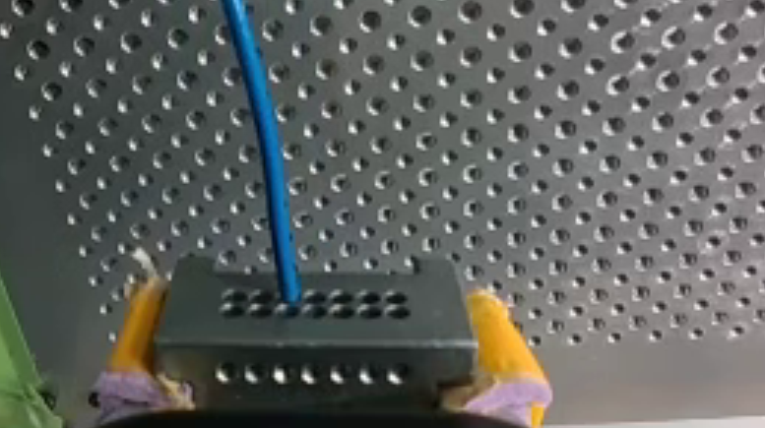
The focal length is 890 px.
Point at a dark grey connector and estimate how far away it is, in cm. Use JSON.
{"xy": [311, 355], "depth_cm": 12.3}
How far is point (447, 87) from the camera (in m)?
0.377
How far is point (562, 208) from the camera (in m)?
0.412
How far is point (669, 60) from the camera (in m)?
0.365
